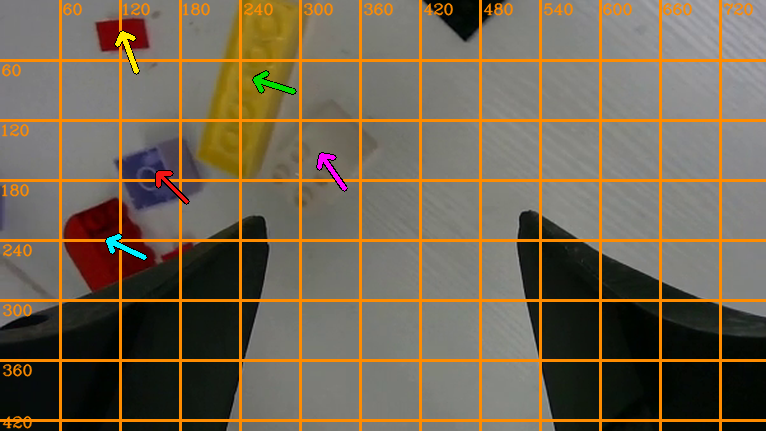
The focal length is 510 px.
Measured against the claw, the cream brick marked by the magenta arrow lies left.
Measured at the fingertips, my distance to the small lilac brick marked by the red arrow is seventeen centimetres.
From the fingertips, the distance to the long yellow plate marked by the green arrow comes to fourteen centimetres.
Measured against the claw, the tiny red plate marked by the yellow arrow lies left.
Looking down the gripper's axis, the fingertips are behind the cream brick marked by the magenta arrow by eight centimetres.
